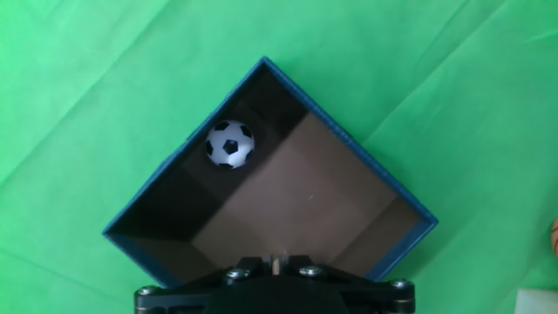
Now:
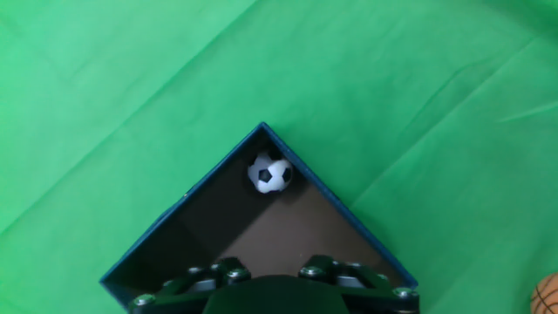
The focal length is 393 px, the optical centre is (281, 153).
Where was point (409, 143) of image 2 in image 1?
[426, 72]
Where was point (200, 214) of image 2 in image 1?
[204, 160]
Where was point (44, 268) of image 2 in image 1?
[47, 223]
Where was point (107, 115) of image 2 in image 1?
[93, 58]
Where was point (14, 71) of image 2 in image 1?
out of view
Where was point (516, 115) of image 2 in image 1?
[543, 35]
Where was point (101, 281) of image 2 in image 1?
[104, 232]
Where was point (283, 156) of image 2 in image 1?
[289, 94]
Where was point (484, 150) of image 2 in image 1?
[507, 75]
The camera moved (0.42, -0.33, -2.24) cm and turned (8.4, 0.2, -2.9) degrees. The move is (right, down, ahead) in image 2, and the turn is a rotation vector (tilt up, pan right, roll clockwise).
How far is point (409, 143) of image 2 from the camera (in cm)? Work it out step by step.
In image 1: (426, 72)
Lens distortion: small
With the camera's turn undone = (426, 72) rotated by (-8.4, -0.2, 2.9) degrees = (424, 138)
Parallax in x = 424 - 409 = 15 px
Pixels from centre = 424 - 281 = 143 px
Depth = (focal length * move right - pixels from centre * move ahead) / parallax = (393 * 0.42 - 143 * (-2.24)) / 15 = (165.06 - (-320.32)) / 15 = 485.38 / 15 = 32.4 cm
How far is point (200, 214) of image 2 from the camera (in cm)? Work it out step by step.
In image 1: (204, 160)
Lens distortion: small
With the camera's turn undone = (204, 160) rotated by (-8.4, -0.2, 2.9) degrees = (200, 214)
Parallax in x = 200 - 200 = 0 px, too small to triangulate
Depth by eye ≈ 32.2 cm
